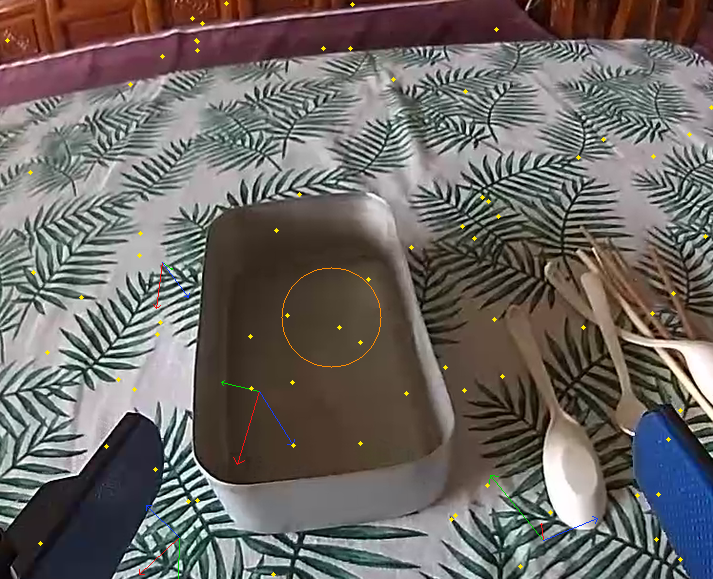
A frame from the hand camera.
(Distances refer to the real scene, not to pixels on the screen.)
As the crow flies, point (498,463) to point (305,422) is 109 mm.
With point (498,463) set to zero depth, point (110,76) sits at 735 mm.
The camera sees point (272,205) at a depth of 390 mm.
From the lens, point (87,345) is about 374 mm away.
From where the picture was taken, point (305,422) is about 326 mm away.
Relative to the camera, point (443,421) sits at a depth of 279 mm.
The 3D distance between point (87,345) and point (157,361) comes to 59 mm.
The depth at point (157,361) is 363 mm.
